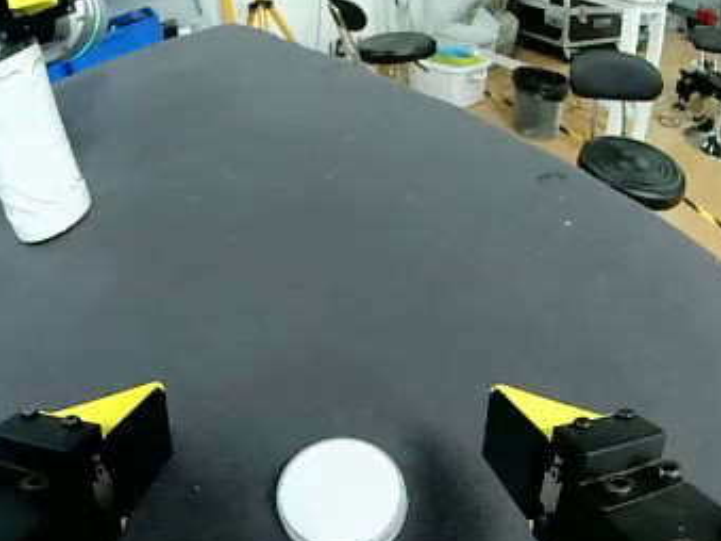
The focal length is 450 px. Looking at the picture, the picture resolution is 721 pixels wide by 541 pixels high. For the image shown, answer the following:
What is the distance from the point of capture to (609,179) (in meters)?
0.951

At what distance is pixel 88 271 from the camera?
23.1 centimetres

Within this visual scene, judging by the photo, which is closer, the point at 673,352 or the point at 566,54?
the point at 673,352

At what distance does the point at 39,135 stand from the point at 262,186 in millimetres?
153

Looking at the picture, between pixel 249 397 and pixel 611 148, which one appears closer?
pixel 249 397

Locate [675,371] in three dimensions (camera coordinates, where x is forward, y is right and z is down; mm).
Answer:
(151, 132, 45)

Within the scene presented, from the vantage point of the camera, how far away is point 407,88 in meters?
0.384

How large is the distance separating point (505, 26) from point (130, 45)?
7.473 feet

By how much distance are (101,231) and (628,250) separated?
31.9 cm

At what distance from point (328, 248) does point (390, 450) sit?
0.114 meters

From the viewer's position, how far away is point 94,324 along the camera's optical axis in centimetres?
20.0

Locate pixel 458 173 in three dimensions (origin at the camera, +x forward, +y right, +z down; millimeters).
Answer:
(273, 62, -60)

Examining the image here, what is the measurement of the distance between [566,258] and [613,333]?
1.97 inches

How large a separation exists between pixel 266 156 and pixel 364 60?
1.413 metres

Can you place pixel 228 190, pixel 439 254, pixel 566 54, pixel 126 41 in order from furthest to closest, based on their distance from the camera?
pixel 566 54 → pixel 126 41 → pixel 228 190 → pixel 439 254

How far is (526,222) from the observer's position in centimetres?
23.1

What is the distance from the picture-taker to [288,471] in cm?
13.3

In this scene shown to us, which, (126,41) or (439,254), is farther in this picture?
(126,41)

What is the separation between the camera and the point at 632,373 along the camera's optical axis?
15.5cm

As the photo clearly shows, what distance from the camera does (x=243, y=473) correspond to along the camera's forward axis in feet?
0.470

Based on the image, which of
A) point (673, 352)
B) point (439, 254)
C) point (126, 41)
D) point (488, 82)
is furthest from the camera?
point (488, 82)

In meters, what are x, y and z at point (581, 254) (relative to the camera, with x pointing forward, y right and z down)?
(0.209, 0.113, -0.007)

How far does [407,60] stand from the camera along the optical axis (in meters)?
1.490
